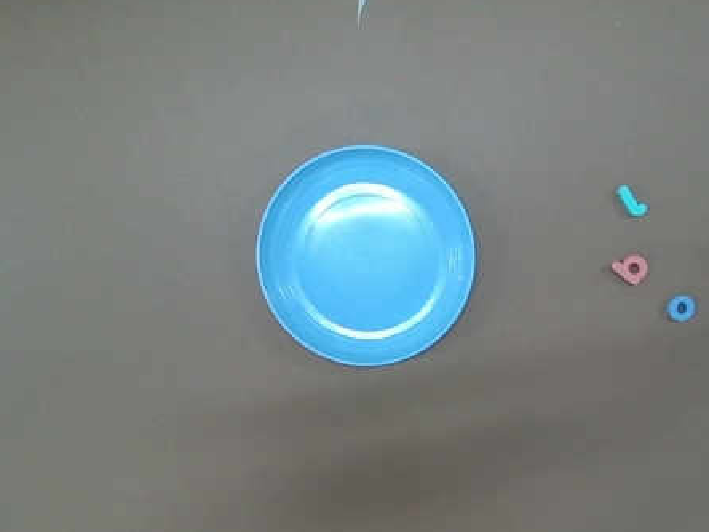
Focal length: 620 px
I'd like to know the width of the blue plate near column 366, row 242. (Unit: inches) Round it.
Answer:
About 8in
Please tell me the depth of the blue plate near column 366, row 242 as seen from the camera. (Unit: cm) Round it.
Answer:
About 58cm
